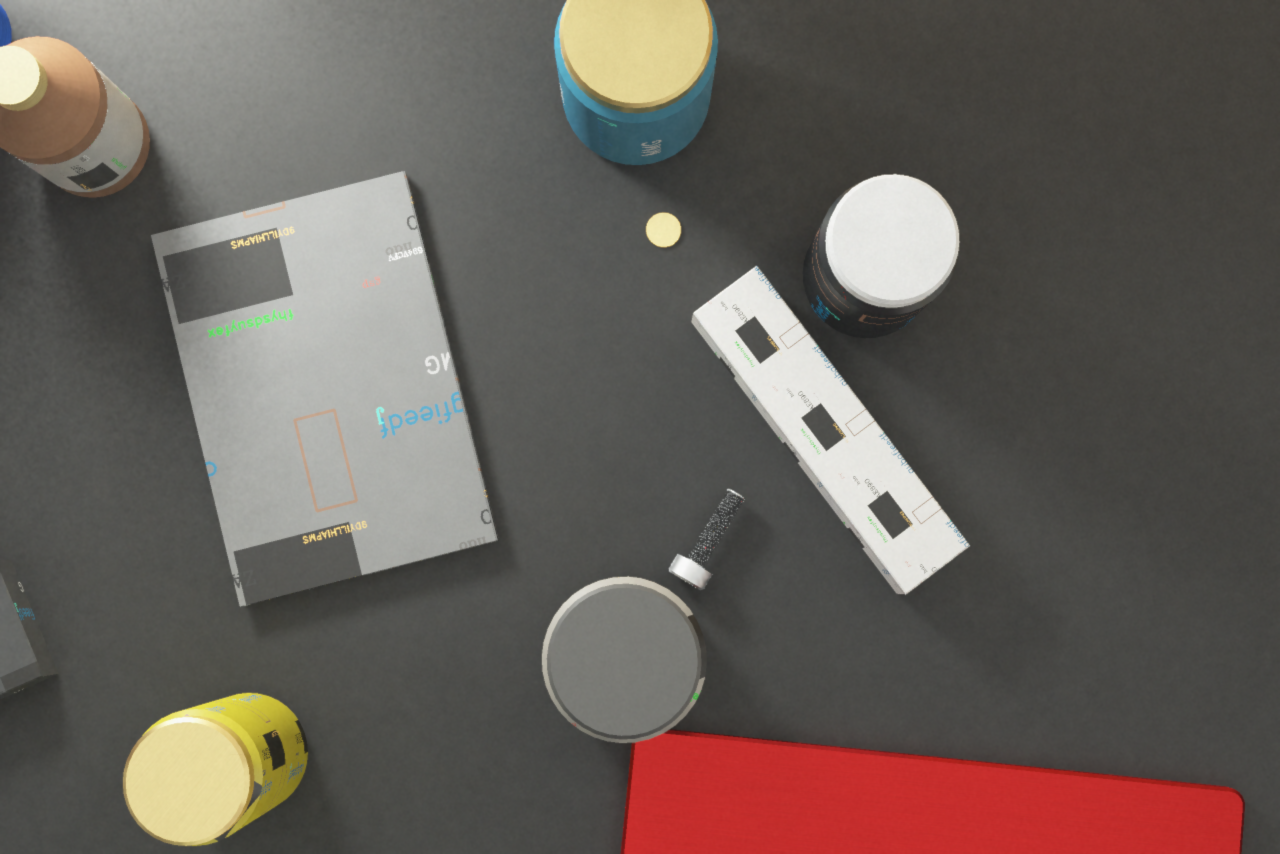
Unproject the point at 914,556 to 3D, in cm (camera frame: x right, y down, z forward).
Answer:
(15.1, 7.1, 100.4)

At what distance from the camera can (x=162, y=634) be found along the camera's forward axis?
103.8 centimetres

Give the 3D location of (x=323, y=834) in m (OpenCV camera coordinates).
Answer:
(-0.178, 0.229, 1.029)

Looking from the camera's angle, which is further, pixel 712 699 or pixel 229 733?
pixel 712 699

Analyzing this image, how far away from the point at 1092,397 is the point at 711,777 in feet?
1.008

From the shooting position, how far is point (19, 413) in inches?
41.25

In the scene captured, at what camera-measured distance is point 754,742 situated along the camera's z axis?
102.2 centimetres

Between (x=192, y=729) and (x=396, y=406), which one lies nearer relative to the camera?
(x=192, y=729)

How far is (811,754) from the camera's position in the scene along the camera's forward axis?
1021 millimetres

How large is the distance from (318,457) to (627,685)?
248mm

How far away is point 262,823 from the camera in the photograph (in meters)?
1.029

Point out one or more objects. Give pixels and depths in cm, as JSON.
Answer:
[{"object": "jar", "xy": [880, 256], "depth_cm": 93.5}, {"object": "bolt", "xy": [695, 564], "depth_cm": 101.9}]

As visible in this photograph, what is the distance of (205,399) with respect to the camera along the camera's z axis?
1.036 meters

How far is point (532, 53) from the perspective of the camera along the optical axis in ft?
3.495

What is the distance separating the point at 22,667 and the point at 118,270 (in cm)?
23.1

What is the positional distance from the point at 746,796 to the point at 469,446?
0.250m

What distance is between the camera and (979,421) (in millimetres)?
1048

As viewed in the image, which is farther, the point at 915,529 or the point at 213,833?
the point at 915,529
